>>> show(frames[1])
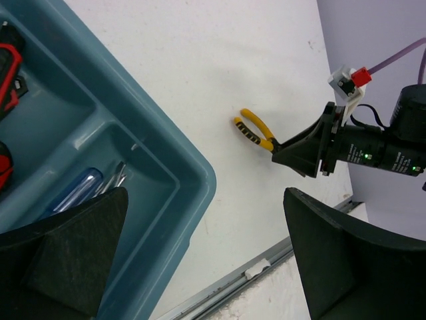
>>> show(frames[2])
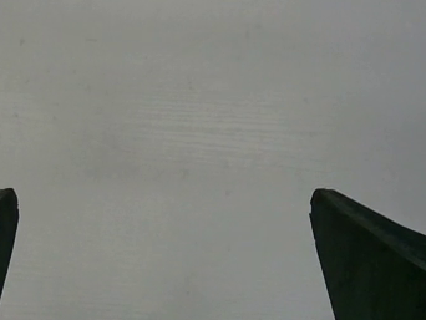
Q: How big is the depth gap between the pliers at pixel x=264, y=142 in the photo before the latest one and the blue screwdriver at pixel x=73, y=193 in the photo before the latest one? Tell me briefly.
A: My estimate is 195 millimeters.
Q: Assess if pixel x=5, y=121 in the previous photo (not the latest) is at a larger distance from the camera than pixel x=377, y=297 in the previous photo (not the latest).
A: Yes.
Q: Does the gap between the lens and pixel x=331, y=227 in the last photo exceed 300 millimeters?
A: No.
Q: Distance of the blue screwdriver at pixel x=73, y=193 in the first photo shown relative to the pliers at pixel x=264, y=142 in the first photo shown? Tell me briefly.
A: Estimated: 305 millimeters.
